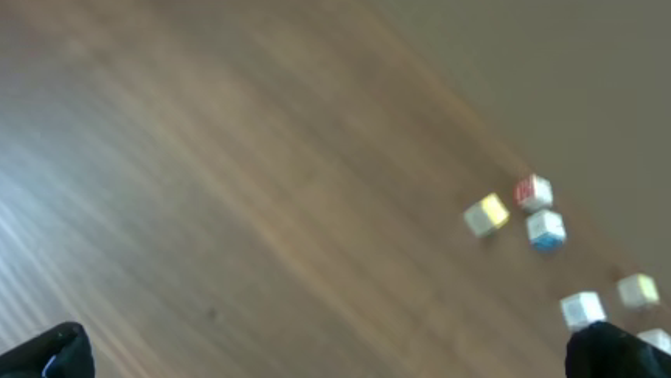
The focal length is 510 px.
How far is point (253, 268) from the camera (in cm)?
40.3
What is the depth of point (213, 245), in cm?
39.6
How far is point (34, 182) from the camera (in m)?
0.352
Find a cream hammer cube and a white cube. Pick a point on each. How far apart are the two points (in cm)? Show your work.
Cream hammer cube: at (533, 190), depth: about 61.1 cm
White cube: at (581, 308), depth: about 55.5 cm
Difference across the image: about 13.2 cm
Depth difference = 61.1 - 55.5 = 5.6 cm
Distance = sqrt(difference across the image^2 + depth difference^2) = sqrt(13.2^2 + 5.6^2) = 14.3 cm
